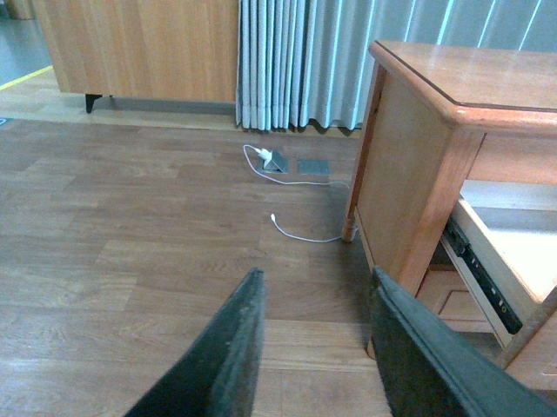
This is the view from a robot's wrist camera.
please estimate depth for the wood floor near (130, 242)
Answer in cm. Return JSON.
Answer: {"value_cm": 94.6}
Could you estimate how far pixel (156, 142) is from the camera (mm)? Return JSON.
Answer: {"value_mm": 1486}
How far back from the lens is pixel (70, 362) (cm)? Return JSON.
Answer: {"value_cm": 65.3}
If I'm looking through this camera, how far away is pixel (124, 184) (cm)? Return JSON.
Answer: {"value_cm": 118.8}
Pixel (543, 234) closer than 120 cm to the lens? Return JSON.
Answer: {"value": true}
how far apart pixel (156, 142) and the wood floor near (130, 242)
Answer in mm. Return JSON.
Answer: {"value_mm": 673}
